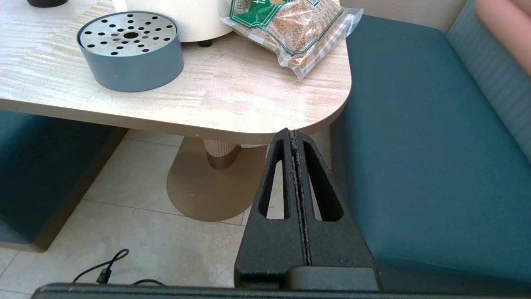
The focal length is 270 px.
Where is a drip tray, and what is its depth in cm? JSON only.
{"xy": [131, 50], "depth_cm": 31.3}
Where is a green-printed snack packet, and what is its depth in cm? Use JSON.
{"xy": [290, 24], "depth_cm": 36.2}
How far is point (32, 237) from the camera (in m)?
0.78
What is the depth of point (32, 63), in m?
0.36
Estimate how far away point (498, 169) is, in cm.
68.5
